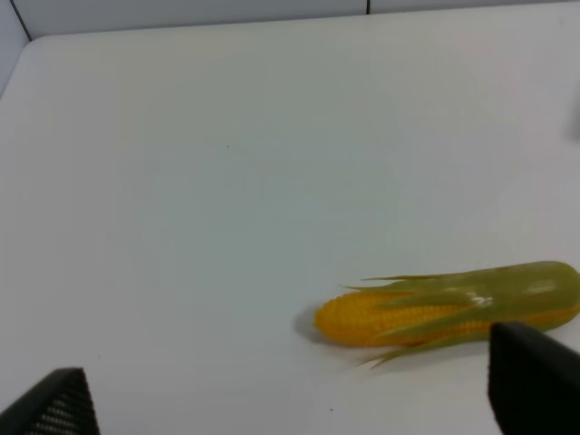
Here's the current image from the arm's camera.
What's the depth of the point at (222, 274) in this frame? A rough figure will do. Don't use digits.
Forty-four centimetres

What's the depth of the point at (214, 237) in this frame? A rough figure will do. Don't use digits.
Forty-six centimetres

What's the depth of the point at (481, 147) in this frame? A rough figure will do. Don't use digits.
Fifty-two centimetres

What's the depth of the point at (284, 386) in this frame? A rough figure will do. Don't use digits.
Thirty-eight centimetres

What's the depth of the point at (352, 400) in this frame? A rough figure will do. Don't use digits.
Thirty-seven centimetres

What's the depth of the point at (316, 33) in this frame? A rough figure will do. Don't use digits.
Sixty-five centimetres

